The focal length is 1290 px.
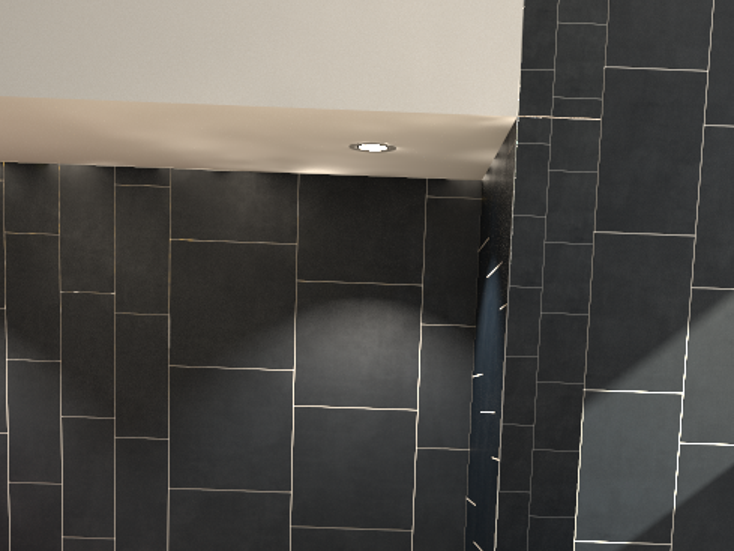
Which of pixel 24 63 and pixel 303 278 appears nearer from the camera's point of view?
pixel 24 63

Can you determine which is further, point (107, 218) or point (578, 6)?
point (107, 218)

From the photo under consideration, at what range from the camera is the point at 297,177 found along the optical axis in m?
6.22

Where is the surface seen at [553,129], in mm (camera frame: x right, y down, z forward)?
(661, -492, 4932)

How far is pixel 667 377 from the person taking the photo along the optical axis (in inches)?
191

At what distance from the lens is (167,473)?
20.0ft

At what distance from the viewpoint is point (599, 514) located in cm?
480

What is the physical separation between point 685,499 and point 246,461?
7.13 feet

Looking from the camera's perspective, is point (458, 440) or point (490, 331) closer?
point (490, 331)

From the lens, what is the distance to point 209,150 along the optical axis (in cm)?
578

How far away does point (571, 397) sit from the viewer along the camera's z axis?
484 cm

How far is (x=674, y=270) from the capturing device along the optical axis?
4.89 m

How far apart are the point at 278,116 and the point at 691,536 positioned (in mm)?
2171

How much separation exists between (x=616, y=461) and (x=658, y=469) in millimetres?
160

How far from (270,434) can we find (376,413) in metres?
0.50

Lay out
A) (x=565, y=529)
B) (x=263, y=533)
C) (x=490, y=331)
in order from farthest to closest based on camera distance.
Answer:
(x=263, y=533) → (x=490, y=331) → (x=565, y=529)

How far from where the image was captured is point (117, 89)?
4931mm

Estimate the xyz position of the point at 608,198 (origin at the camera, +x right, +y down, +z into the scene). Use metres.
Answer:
(0.87, -0.26, 4.91)

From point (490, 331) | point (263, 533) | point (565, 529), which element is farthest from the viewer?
point (263, 533)

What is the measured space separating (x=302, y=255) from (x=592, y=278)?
5.62 ft

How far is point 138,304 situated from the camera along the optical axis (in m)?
6.16

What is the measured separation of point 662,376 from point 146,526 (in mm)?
2572

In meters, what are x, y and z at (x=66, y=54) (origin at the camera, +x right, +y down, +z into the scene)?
(-1.05, -0.74, 4.94)
